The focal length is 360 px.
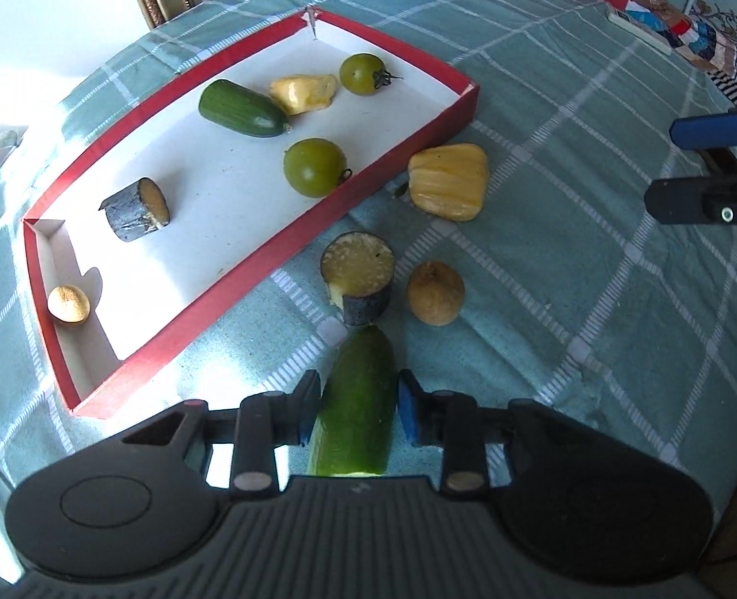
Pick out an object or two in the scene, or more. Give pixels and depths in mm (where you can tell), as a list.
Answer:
- small brown fruit (68,304): 165 mm
- red-walled tray (401,140)
- dark eggplant stub (358,277): 160 mm
- brown round fruit (436,293): 166 mm
- cucumber (240,108): 209 mm

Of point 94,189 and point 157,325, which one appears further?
point 94,189

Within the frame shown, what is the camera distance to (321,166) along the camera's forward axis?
0.18 meters

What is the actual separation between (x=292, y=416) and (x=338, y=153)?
14.7 cm

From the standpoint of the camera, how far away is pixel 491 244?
7.91 inches

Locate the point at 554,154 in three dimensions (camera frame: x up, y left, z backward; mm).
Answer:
(105, -138, -227)

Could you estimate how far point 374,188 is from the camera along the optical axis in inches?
7.99

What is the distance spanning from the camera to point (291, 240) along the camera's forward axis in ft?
0.59

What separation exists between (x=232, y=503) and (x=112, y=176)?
283mm

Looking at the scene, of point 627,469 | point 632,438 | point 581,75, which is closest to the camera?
point 627,469

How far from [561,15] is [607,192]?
1.105ft

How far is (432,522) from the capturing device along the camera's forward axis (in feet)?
0.17

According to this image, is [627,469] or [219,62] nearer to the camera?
[627,469]

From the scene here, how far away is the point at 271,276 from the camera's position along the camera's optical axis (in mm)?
195

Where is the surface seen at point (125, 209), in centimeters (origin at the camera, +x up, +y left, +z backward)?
(5.2, 14.3, -17.5)

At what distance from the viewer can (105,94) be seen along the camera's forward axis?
28.0 cm

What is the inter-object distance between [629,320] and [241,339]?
22.9 centimetres

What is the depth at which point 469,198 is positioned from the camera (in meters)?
0.19
